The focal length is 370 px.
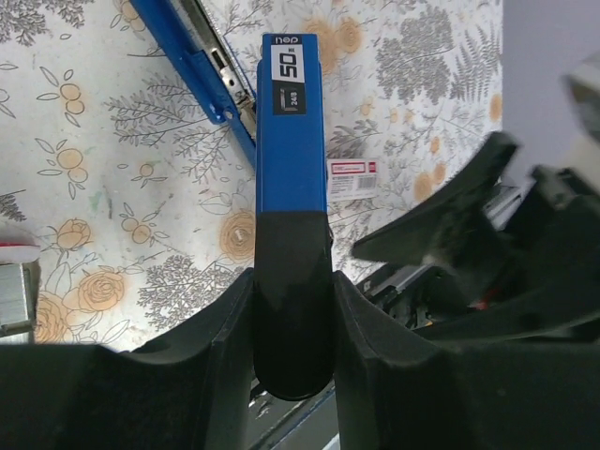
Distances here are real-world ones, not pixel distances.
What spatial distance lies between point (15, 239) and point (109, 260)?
0.049 metres

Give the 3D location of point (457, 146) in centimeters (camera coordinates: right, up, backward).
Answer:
(21.1, 11.3, -49.2)

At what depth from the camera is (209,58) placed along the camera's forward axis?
22.2cm

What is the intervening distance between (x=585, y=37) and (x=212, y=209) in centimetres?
57.8

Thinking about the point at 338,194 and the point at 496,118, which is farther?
the point at 496,118

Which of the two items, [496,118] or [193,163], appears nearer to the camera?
[193,163]

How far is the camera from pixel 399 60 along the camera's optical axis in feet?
1.257

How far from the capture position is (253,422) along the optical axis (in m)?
0.332

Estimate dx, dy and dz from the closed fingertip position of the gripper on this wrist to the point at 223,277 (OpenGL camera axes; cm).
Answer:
(-5.8, -1.9, -13.8)

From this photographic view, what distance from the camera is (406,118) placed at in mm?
406

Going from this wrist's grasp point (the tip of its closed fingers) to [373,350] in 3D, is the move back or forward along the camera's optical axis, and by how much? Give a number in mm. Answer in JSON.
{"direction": "back", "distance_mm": 77}

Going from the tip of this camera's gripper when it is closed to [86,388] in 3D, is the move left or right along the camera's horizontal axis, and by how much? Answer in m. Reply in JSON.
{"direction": "left", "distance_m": 0.018}

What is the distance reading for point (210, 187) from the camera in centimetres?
26.7

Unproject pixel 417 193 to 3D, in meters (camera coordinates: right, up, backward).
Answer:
(0.141, 0.045, -0.446)

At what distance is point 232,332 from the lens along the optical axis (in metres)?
0.091

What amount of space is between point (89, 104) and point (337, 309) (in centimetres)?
19.1

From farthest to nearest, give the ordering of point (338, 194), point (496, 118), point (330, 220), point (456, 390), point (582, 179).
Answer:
point (496, 118), point (330, 220), point (338, 194), point (582, 179), point (456, 390)

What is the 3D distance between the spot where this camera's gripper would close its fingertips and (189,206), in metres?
0.138

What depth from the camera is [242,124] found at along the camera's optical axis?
24.8 centimetres

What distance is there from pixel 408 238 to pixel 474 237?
0.044 meters

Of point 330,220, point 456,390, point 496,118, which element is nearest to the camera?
point 456,390

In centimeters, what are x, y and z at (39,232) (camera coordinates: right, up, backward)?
(-14.8, -0.2, -20.3)

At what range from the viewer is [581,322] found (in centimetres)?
14.6

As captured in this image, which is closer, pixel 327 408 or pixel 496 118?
pixel 327 408

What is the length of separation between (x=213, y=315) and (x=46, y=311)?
174mm

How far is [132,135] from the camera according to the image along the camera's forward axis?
0.742 ft

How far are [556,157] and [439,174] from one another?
0.902 feet
